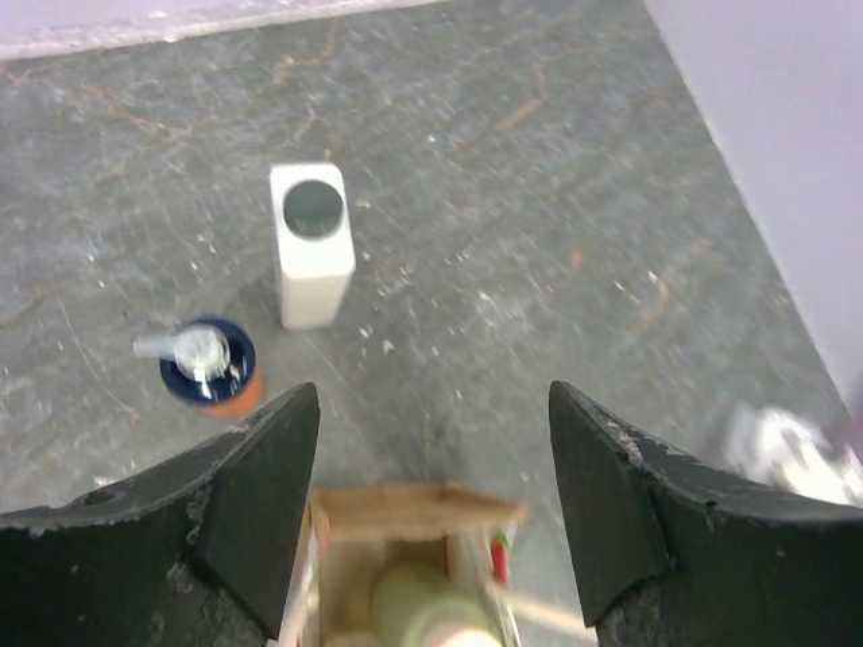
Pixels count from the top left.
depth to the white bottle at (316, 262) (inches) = 12.7
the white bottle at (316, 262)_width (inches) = 1.8
